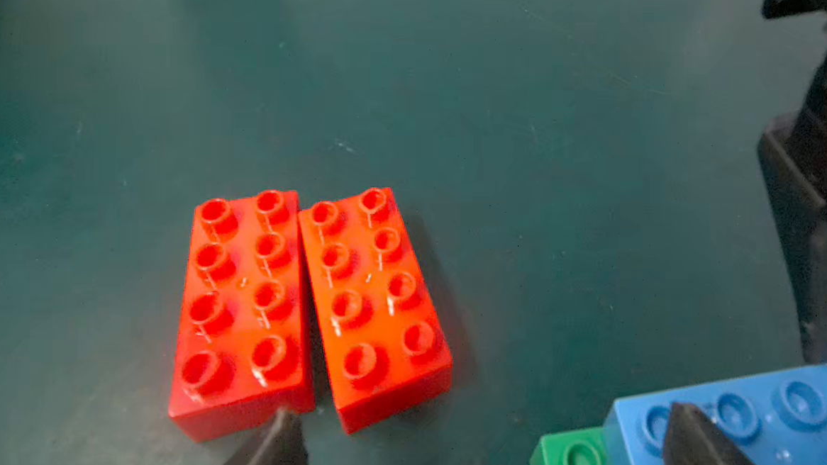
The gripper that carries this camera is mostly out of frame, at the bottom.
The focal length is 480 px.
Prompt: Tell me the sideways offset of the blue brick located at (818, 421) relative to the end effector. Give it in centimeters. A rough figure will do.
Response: 8 centimeters to the right, more or less.

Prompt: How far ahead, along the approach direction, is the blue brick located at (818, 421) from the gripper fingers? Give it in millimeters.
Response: 12 millimeters ahead.

